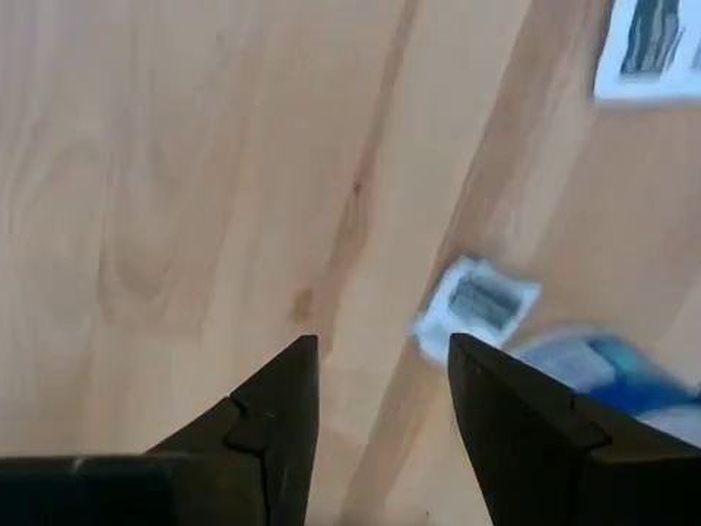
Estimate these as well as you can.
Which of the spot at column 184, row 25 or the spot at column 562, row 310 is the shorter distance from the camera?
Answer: The spot at column 184, row 25
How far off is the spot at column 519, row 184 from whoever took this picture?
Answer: 20.9 cm
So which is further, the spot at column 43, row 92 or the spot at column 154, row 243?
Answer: The spot at column 154, row 243
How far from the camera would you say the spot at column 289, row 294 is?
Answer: 20.9 cm
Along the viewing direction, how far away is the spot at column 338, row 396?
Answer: 23.3 cm
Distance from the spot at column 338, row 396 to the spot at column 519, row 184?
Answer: 13.0 cm
